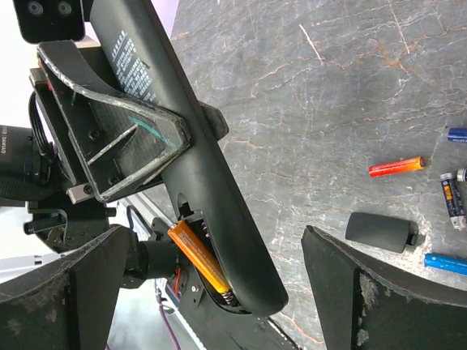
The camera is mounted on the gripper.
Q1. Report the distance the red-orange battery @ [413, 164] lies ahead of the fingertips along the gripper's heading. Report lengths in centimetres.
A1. 9.8 cm

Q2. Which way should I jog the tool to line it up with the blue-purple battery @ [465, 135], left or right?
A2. Right

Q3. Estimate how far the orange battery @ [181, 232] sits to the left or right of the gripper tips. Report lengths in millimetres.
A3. 16 mm left

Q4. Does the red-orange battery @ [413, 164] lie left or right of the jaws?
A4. Right

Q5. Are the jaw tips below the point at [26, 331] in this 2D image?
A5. No

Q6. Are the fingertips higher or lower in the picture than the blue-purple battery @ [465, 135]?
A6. Lower

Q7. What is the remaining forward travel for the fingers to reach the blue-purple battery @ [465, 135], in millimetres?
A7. 95 mm

